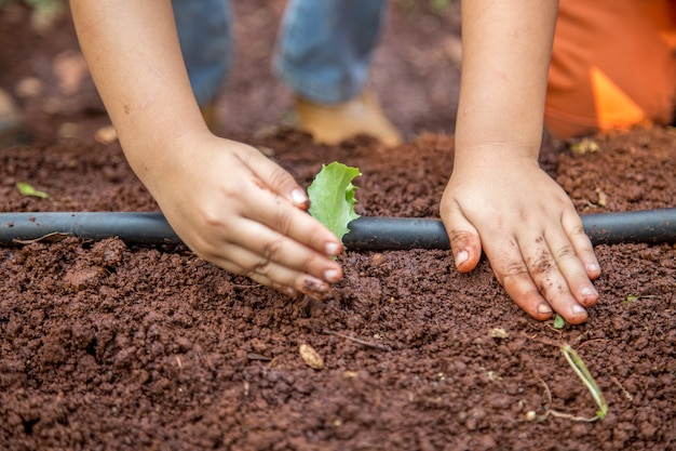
How much larger is the depth of the tan shoe at (347, 120) than that of the small green sprout at (334, 197), in centimeters? Roughly is fine. Answer: 47
Camera distance of the point at (513, 366), in centimeters? Roughly is fine. Answer: 72
Estimate the camera's range to the point at (648, 149). Give it in centimeters. Roughly is fine. Answer: 92
If I'm looking through this camera, how far away is the point at (486, 250), in centimeters? Roughly is fine. Answer: 77
How far into the scene is the point at (471, 158), counting from the camera, in centimeters? Roughly is fine. Answer: 80
